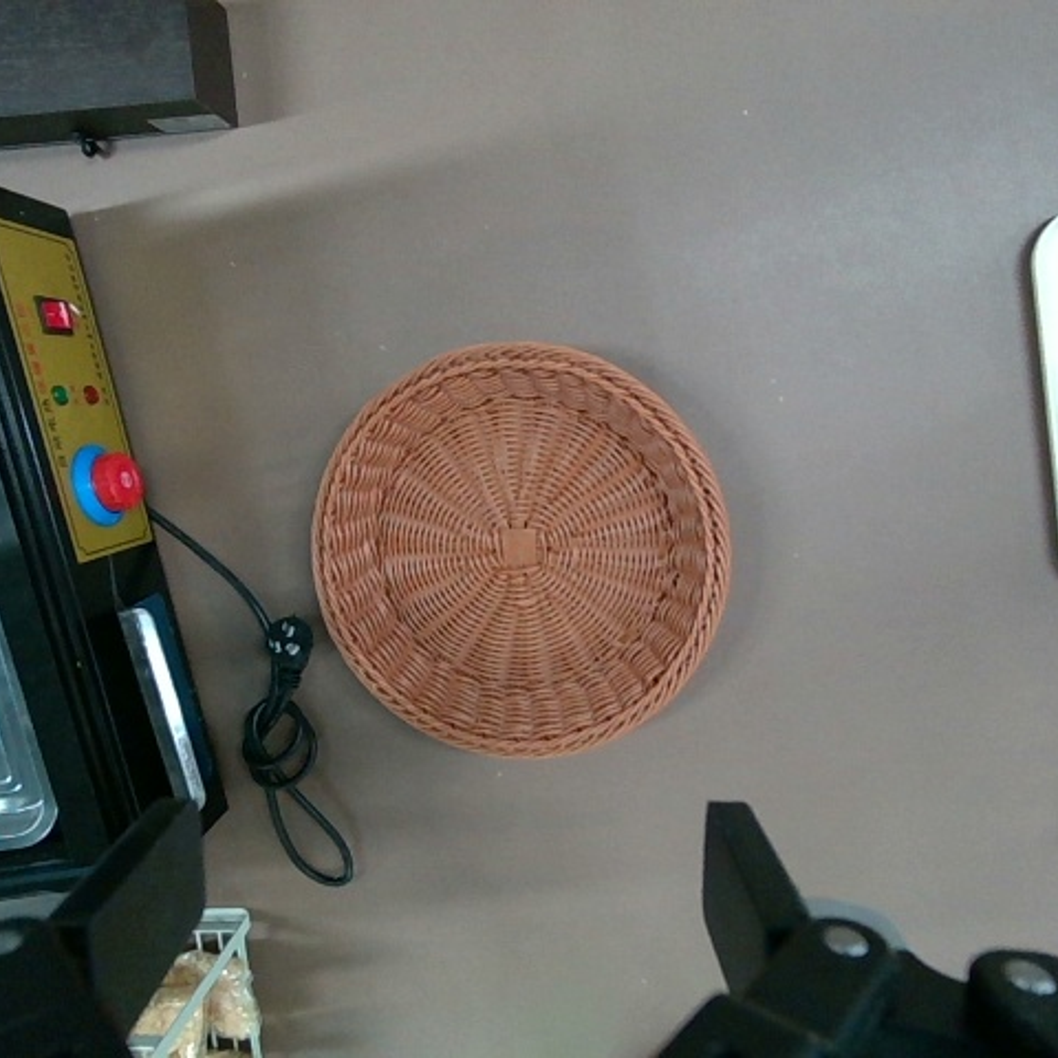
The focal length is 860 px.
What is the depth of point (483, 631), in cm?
64.6
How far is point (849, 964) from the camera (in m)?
0.099
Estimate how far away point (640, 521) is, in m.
0.619
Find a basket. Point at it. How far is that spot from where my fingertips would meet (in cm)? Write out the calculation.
Where the fingertips would meet: pixel (460, 814), depth: about 16.3 cm
Basket: pixel (521, 523), depth: about 62.8 cm
Forward = object depth - fingertip depth = 62.8 - 16.3 = 46.5 cm
Right of the fingertips: about 1.0 cm
Down from the fingertips: about -6.5 cm
Distance = sqrt(forward^2 + right^2 + down^2) = sqrt(46.5^2 + 1.0^2 + (-6.5)^2) = 47.0 cm
